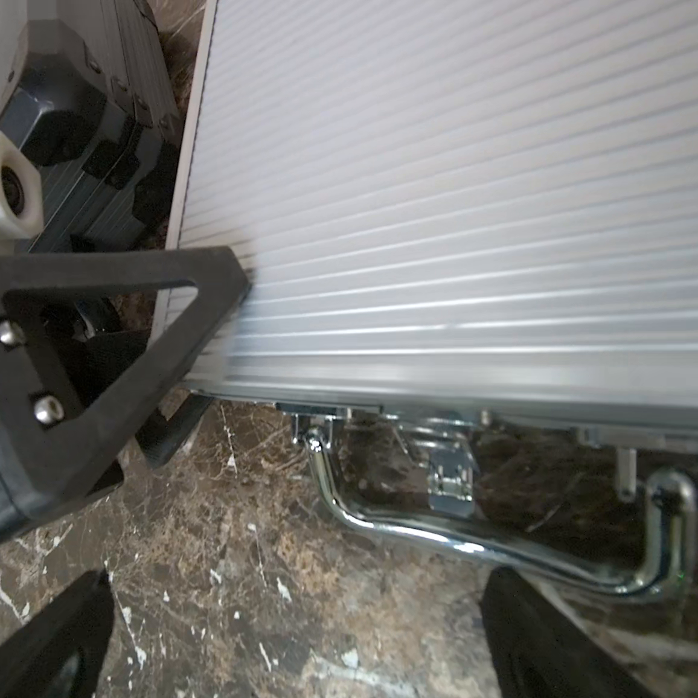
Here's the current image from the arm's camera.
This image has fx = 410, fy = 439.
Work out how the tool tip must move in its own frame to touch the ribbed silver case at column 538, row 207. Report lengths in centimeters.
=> Right: 4.9 centimeters / up: 7.7 centimeters / forward: 2.5 centimeters.
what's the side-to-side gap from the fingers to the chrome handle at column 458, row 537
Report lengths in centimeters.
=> Right: 5.2 centimeters.
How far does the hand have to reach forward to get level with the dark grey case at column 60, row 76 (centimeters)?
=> 17.4 centimeters.
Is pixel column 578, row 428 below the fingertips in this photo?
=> No.
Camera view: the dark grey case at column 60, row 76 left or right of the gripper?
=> Left.
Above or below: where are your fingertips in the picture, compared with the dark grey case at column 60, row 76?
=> Below.
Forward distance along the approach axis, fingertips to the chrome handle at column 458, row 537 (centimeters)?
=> 3.2 centimeters.
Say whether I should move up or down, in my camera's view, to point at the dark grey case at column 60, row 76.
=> Up.
